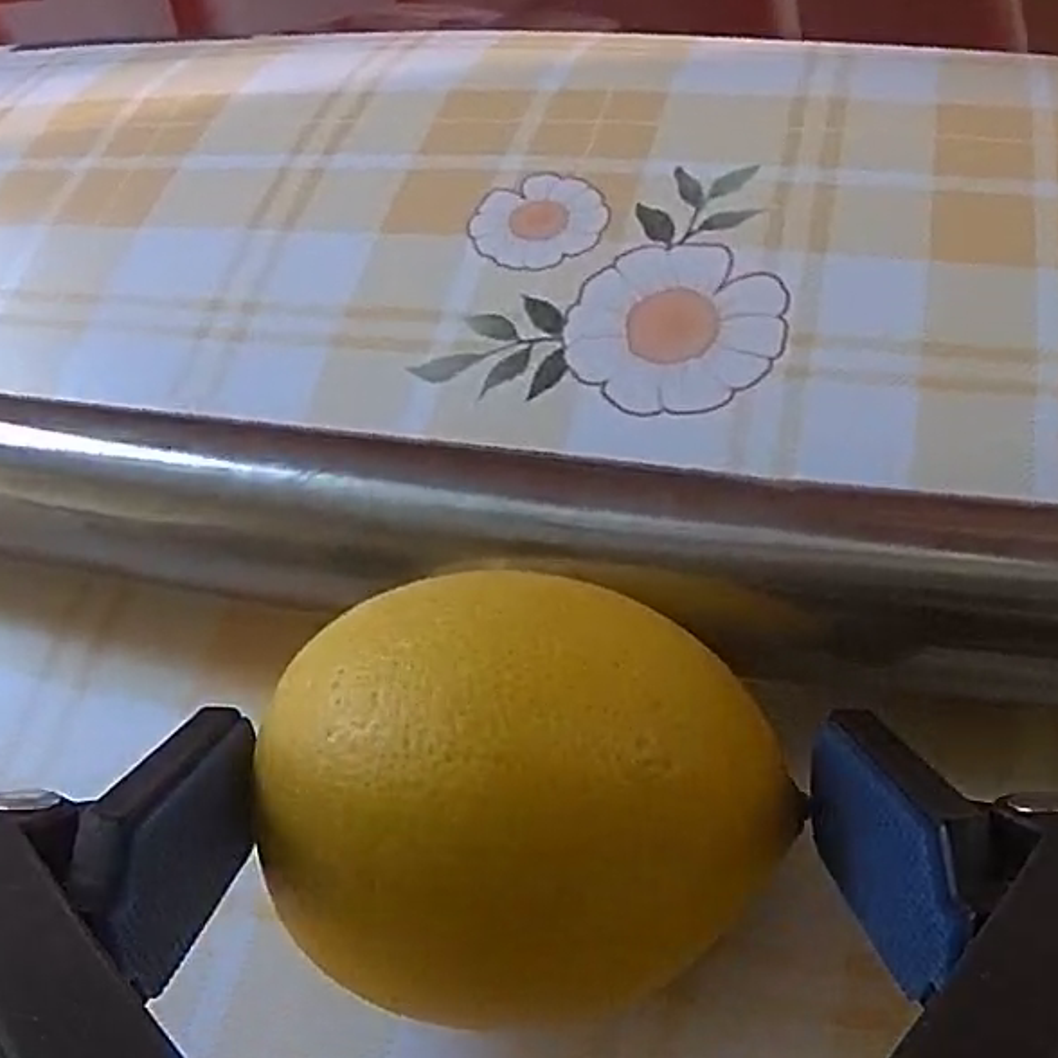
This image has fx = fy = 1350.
Prompt: Estimate the distance between the camera and the lemon.
Response: 5 in, roughly.

Prompt: Determine the physical width of the lemon.
Response: Around 2 in across.

